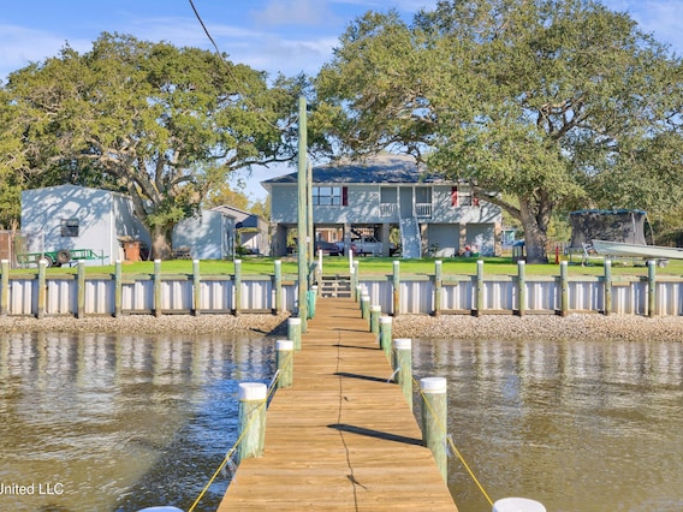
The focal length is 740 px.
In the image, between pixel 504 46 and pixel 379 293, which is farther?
pixel 504 46

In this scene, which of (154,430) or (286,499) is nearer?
(286,499)

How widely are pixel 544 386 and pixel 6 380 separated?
42.7ft

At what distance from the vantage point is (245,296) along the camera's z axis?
27.2 m

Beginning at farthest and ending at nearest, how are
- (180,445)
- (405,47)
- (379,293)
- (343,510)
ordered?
(405,47) → (379,293) → (180,445) → (343,510)

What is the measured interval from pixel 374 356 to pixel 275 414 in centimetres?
474

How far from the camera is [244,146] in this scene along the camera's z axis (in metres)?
44.5

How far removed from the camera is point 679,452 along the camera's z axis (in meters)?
12.2

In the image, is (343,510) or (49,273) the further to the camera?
(49,273)

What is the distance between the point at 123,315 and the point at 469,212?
30076 millimetres

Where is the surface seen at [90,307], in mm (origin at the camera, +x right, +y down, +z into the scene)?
(-9227, 1881, 27390)

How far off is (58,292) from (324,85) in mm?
19351

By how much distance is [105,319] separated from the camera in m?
26.9

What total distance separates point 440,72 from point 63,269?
770 inches

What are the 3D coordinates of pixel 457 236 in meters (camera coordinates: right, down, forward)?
(8.27, -1.41, 52.94)

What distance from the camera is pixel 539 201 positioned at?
41933 mm

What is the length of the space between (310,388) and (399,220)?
3934cm

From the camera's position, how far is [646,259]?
35172mm

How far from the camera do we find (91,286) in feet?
90.2

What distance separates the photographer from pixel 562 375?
19.2m

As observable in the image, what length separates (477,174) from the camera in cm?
3454

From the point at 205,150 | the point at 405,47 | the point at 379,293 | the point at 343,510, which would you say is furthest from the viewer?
the point at 205,150

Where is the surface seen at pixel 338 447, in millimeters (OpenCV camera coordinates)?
(-33, 2114, 8195)
